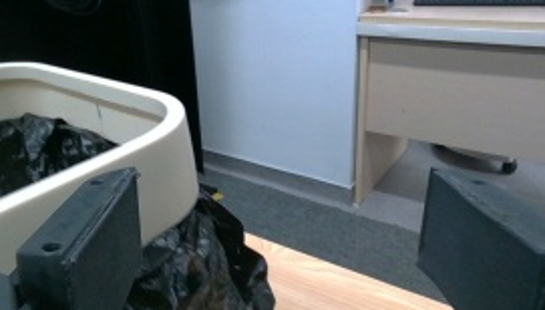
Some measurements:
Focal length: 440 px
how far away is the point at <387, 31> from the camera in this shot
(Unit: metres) around 1.422 metres
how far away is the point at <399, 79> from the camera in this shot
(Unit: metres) around 1.487 metres
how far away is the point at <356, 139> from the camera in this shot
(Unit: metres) around 1.650 metres
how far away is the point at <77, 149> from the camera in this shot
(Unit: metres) around 0.224 metres
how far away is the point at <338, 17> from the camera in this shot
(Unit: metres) around 1.482 metres
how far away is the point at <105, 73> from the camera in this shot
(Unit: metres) around 1.650 metres
